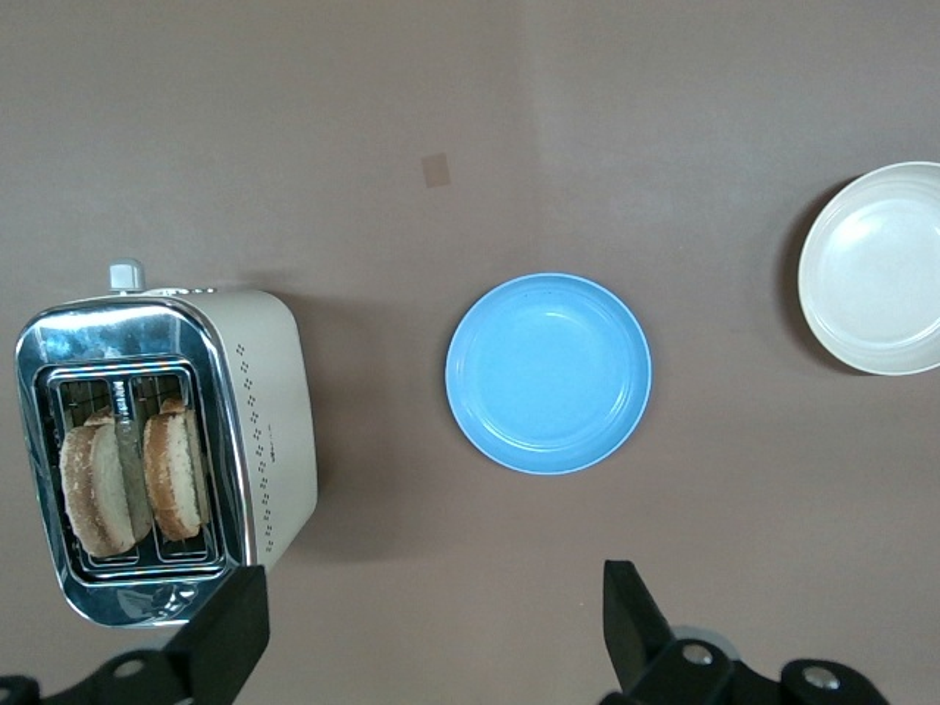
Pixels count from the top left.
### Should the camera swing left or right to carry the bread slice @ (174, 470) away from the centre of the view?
right

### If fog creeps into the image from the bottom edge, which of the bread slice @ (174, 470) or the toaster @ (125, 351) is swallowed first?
the bread slice

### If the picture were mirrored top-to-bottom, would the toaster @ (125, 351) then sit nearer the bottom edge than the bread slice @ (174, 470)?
yes

